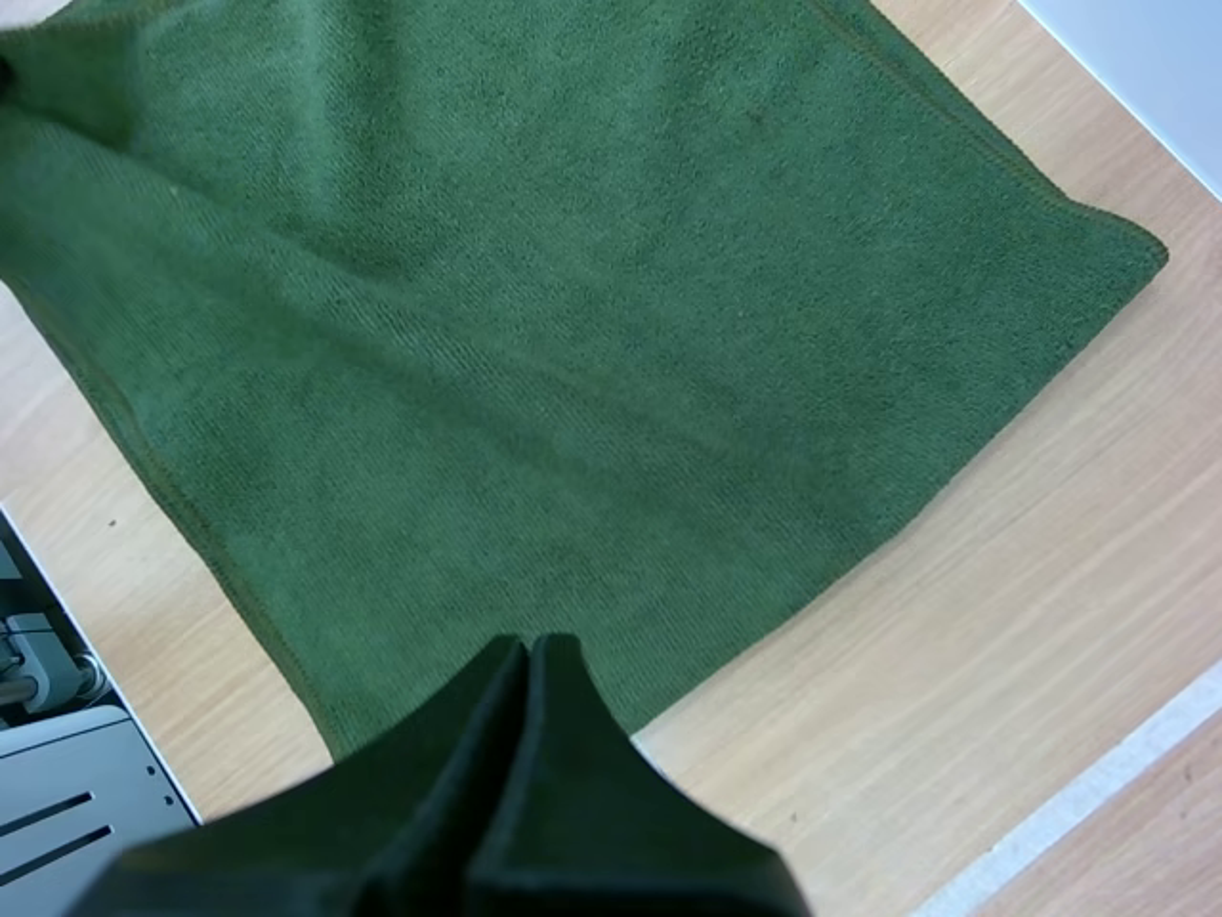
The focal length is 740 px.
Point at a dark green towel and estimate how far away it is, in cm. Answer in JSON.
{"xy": [573, 325], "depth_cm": 28.7}
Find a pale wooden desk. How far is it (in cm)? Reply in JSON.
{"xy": [1032, 575], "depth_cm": 26.5}
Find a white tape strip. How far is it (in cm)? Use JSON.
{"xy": [1089, 784], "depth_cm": 25.5}
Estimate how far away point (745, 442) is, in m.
0.28
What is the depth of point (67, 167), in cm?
31.1
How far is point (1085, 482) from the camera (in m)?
0.27
